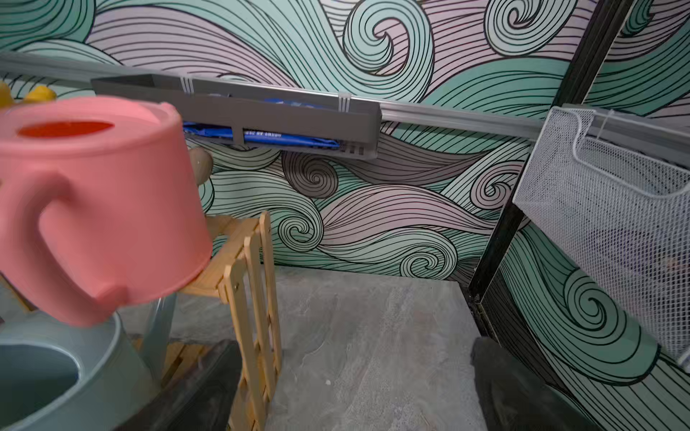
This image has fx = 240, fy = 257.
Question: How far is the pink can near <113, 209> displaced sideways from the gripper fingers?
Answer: Left: 13.8 cm

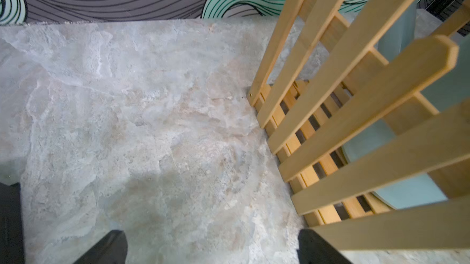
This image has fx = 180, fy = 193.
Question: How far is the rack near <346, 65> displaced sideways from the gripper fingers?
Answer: Right: 9.3 cm

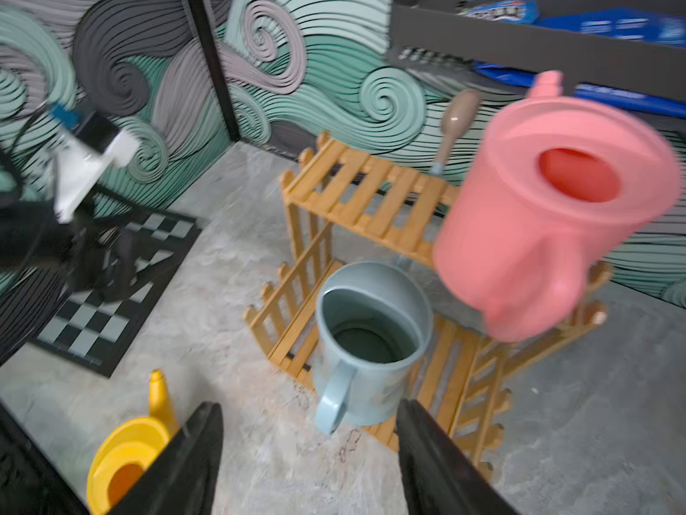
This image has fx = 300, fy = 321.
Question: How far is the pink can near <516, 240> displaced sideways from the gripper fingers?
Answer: Right: 12.4 cm

